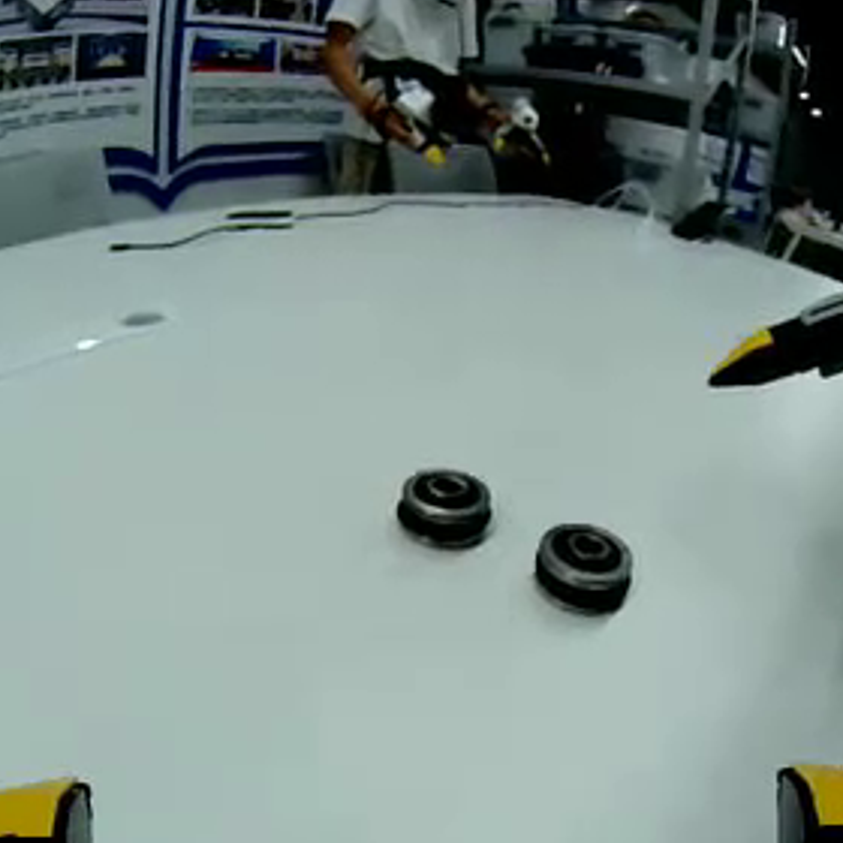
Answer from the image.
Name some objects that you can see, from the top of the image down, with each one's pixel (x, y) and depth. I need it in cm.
- gray mesh chair: [465, 167]; 163.3 cm
- black round bearing: [438, 507]; 28.8 cm
- black round bearing: [585, 567]; 26.0 cm

